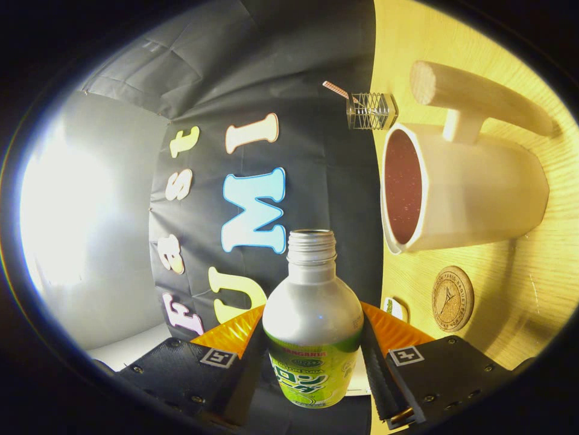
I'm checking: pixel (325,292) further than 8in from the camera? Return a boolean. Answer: False
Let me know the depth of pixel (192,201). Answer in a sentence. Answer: Pixel (192,201) has a depth from the camera of 86.6cm.
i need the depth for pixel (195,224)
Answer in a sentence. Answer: In this image, the depth of pixel (195,224) is roughly 84.5cm.
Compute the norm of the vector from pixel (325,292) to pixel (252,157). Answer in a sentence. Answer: The direct distance between pixel (325,292) and pixel (252,157) works out to 76.3cm.
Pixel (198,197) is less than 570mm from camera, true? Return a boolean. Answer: False
